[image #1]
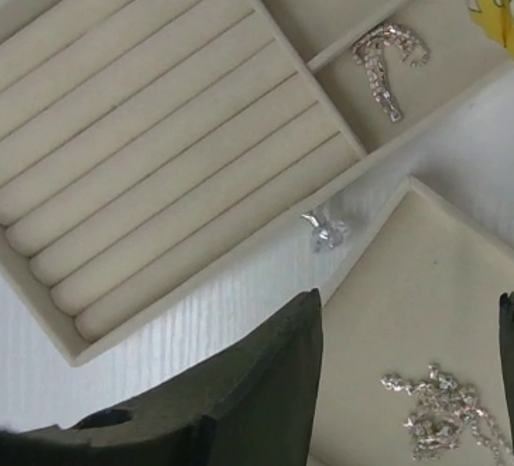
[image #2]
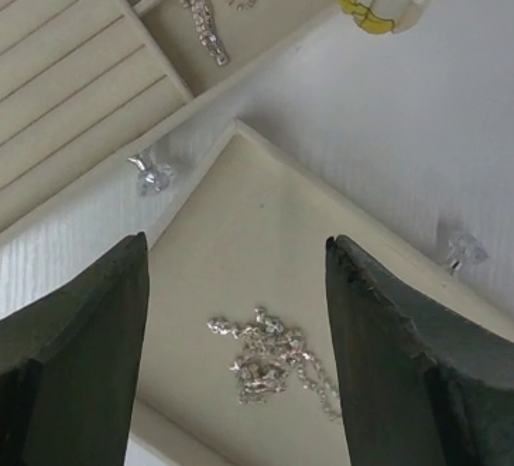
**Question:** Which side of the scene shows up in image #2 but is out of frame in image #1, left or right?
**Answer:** right

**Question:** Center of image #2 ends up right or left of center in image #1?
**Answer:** right

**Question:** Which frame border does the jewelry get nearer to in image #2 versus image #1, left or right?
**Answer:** left

